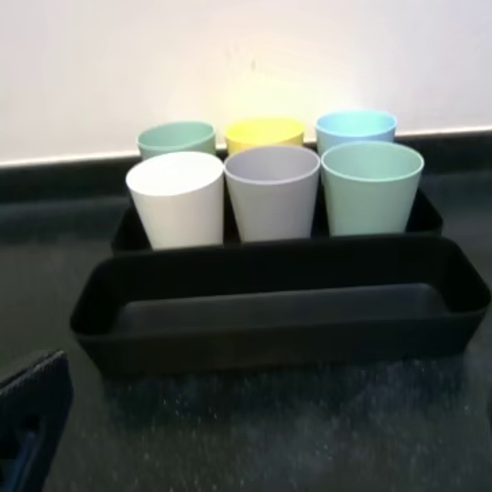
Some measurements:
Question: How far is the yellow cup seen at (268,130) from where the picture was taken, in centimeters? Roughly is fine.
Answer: about 44 centimeters

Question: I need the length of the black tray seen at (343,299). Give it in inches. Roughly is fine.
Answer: about 10 inches

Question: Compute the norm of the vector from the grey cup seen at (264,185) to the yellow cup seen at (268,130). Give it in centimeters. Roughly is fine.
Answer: about 14 centimeters

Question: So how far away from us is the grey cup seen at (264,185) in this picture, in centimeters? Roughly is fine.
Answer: about 32 centimeters

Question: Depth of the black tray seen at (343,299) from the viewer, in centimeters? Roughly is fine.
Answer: about 34 centimeters

